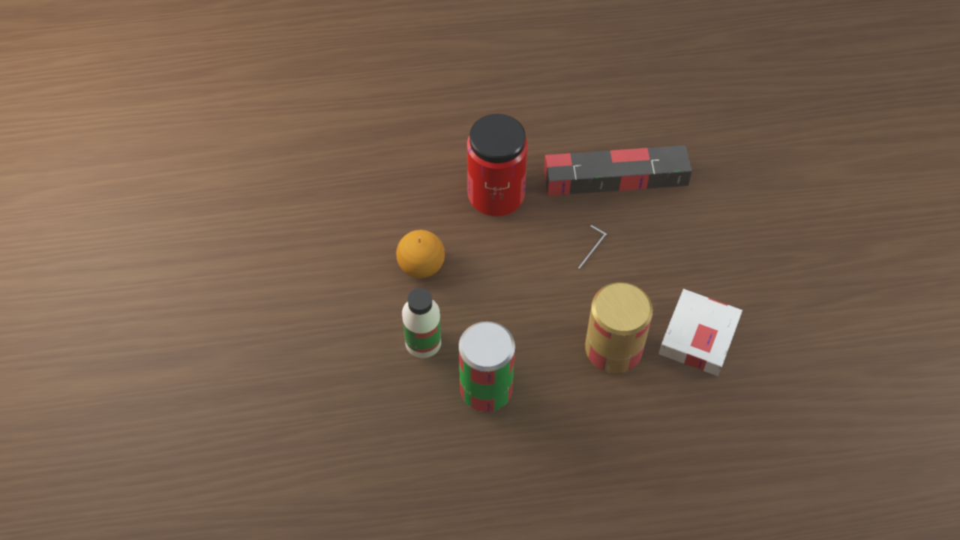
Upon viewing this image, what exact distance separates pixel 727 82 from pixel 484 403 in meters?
0.644

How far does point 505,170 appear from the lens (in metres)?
1.562

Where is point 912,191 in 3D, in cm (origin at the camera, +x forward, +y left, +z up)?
(168.0, -60.3, 10.9)

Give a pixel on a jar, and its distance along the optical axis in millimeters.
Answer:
[496,164], 1555 millimeters

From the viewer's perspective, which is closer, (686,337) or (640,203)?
(686,337)

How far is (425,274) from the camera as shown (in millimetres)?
1576

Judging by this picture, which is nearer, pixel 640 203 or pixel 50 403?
pixel 50 403

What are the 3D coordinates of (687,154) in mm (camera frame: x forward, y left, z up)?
(1668, -287, 159)

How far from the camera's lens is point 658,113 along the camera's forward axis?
175.1 centimetres

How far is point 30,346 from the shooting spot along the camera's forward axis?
61.07 inches

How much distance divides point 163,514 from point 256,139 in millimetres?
563

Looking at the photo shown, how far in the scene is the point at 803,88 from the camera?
177.6 cm

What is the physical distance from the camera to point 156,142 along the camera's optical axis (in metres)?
1.722

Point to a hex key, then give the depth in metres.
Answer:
(595, 247), 1.628 metres

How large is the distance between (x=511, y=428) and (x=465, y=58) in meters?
0.605

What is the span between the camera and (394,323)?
1570 mm

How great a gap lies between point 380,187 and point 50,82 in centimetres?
53.1

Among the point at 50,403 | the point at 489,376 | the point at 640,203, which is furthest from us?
the point at 640,203

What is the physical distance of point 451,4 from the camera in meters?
1.861
